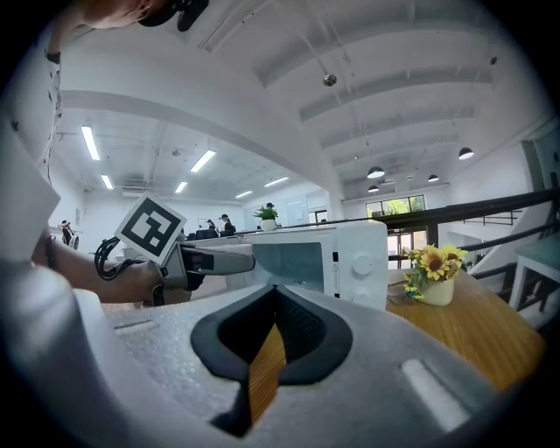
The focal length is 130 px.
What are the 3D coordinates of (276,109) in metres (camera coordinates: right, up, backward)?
(-0.037, 2.150, -2.091)

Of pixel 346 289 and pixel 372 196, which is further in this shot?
pixel 372 196

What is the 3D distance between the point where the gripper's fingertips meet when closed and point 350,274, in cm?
20.8

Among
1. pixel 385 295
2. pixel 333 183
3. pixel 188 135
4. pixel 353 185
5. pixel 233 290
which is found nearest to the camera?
pixel 385 295

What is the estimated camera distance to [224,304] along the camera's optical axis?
0.228 ft

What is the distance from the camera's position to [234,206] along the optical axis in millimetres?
6208

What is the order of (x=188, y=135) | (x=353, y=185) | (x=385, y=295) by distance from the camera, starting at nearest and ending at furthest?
1. (x=385, y=295)
2. (x=188, y=135)
3. (x=353, y=185)

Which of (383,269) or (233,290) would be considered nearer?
(383,269)

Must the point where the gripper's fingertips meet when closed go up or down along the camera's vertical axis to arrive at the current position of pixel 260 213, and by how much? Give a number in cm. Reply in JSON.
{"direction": "up", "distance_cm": 8.9}

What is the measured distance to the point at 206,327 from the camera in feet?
0.156

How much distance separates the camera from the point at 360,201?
17.645 feet

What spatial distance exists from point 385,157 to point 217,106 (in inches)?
216.14

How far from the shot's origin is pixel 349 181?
217.28 inches

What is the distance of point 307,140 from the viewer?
120.86 inches

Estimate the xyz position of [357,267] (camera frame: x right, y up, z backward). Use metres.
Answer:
(0.145, -0.084, -0.217)

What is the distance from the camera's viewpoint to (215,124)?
116.4 cm

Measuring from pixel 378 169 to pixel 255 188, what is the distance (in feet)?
15.273

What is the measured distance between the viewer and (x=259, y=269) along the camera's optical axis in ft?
1.778

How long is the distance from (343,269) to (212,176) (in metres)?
5.257

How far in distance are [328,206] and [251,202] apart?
135.48 inches

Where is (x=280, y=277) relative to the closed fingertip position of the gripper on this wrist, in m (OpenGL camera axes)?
(0.014, -0.191, -0.446)

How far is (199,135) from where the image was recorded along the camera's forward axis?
2589 millimetres

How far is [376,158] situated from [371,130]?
4.797 feet

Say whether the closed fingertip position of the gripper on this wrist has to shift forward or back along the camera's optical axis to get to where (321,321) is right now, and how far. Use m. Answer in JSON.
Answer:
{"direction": "back", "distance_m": 0.049}

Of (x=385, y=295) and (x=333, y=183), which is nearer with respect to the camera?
(x=385, y=295)

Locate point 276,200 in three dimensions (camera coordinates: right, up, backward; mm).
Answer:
(-87, 936, -5794)

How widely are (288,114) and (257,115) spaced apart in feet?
3.868
